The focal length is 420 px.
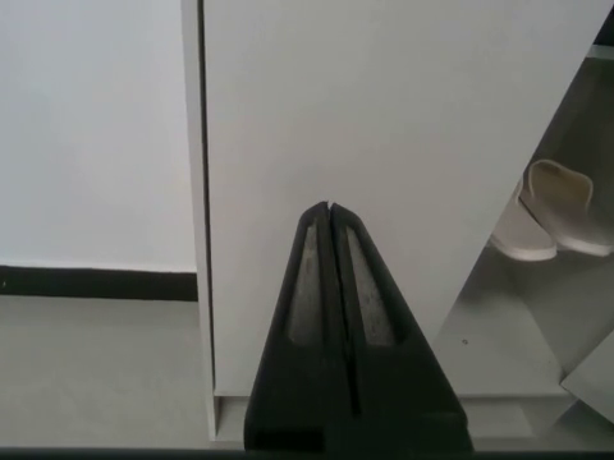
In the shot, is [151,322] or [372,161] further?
[151,322]

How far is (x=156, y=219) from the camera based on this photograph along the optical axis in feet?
1.512

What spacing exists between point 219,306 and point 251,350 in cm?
6.0

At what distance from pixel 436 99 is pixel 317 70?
5.8cm

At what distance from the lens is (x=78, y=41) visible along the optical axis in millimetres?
346

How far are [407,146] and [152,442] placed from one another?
1.163 feet

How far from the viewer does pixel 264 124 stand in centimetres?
20.5

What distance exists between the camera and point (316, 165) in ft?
0.722

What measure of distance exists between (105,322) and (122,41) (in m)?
0.292

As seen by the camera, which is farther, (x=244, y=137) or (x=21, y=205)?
(x=21, y=205)

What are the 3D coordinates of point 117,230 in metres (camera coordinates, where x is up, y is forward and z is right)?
(-0.001, 0.465, -0.216)

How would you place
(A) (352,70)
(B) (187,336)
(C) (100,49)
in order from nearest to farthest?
(A) (352,70) → (C) (100,49) → (B) (187,336)

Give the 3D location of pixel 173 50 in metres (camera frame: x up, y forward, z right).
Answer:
(0.155, 0.356, -0.115)

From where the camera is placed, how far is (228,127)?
0.205 m

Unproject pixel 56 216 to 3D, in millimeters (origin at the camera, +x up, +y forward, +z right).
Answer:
(15, 448, -275)

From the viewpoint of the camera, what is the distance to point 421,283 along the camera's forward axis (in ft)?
0.916

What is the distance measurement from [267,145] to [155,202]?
0.911 ft

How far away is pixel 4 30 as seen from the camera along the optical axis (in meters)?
0.337

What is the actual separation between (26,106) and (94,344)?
24.5 centimetres

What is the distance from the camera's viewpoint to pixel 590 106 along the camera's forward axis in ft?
1.267

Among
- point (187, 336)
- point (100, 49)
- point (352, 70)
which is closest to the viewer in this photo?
point (352, 70)

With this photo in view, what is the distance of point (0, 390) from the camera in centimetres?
38.8

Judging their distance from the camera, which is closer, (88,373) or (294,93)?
(294,93)
